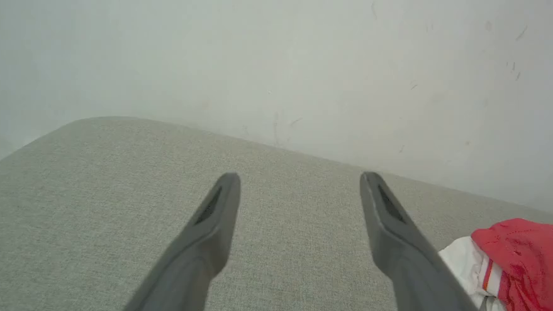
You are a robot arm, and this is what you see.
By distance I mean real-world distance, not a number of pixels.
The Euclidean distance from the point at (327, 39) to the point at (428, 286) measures 0.527 m.
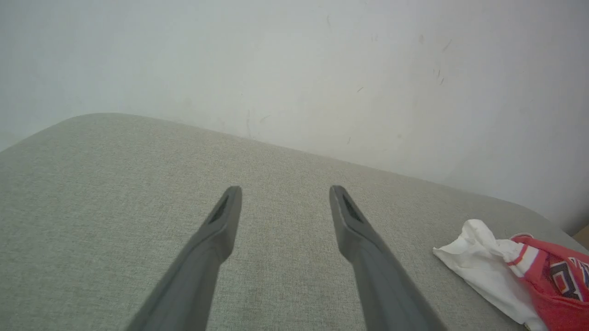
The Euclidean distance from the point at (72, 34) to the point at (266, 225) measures 0.578 m.
